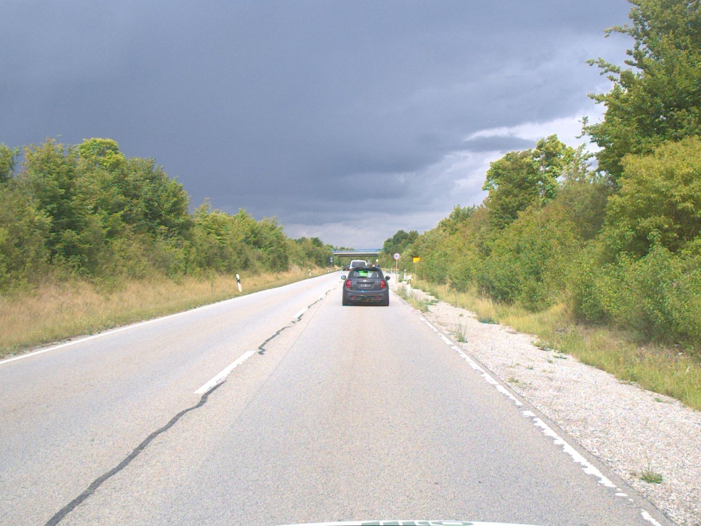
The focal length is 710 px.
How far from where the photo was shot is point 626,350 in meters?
13.0

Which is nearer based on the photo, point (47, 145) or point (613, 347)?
point (613, 347)

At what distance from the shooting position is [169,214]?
43380 millimetres

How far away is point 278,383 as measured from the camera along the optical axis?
9240 millimetres

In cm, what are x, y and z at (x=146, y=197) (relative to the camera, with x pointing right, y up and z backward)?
(-1113, 340, -3924)

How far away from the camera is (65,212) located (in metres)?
26.9

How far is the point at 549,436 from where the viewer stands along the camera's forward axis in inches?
252

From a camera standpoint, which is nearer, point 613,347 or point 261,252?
point 613,347

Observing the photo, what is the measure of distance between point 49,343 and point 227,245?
40304mm

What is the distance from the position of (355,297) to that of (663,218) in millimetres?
11416

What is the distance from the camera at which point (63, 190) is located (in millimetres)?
27077

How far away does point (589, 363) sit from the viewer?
42.4 feet

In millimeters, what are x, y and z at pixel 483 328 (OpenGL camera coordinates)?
(3669, -1729, -19441)

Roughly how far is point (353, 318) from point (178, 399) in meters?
12.4

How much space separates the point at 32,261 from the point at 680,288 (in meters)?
19.2

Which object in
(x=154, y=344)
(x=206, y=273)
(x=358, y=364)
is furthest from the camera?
(x=206, y=273)

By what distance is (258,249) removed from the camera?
75.9 m

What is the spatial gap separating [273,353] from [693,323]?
23.2ft

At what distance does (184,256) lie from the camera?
139 ft

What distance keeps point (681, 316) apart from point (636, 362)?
1039 millimetres

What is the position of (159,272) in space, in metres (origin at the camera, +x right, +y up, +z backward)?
(-10.02, -0.48, -37.64)

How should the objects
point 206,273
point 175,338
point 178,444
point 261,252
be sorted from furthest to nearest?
point 261,252 → point 206,273 → point 175,338 → point 178,444

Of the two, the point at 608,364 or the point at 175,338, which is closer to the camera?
the point at 608,364
